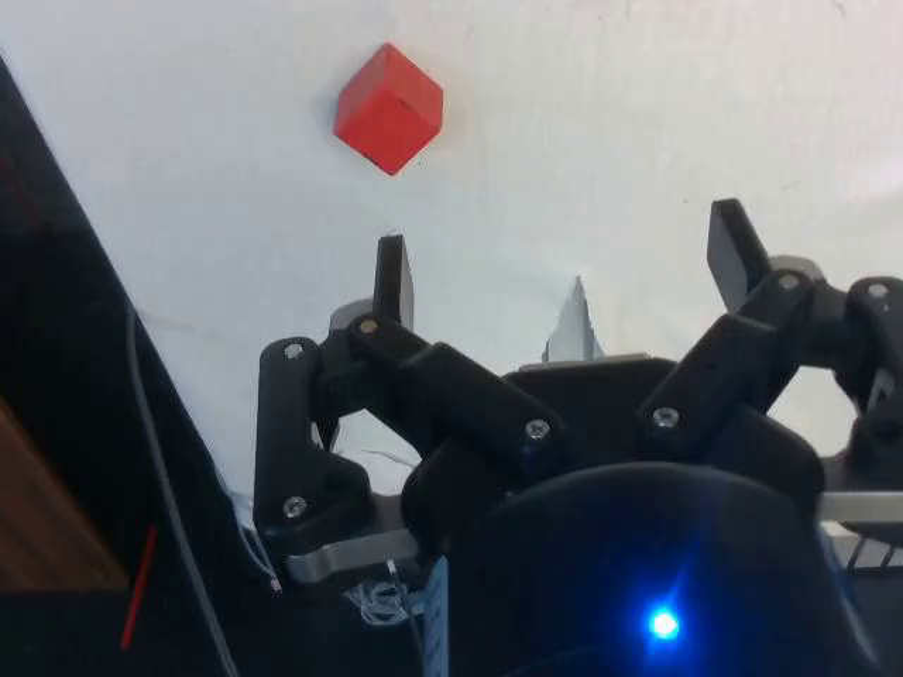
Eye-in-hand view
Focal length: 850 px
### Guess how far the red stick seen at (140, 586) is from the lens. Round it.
~139 cm

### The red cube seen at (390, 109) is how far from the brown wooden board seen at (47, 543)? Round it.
~106 cm

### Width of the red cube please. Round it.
~7 cm

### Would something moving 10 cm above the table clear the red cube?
yes

